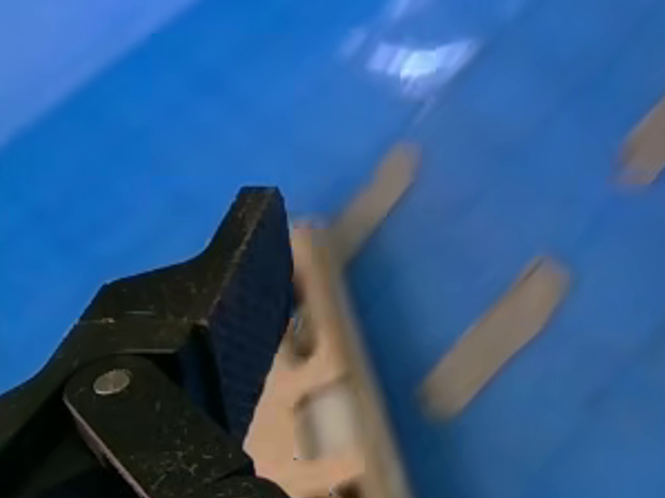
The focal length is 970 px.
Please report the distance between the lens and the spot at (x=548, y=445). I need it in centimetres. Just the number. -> 26.1
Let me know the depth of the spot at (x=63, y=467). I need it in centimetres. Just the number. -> 11.4
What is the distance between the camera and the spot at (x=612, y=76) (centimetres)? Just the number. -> 32.5
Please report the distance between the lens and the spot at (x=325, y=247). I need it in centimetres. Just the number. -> 31.4
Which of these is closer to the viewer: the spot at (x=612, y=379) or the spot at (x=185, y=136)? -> spot at (x=612, y=379)
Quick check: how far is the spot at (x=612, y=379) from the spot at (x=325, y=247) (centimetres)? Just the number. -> 10.0
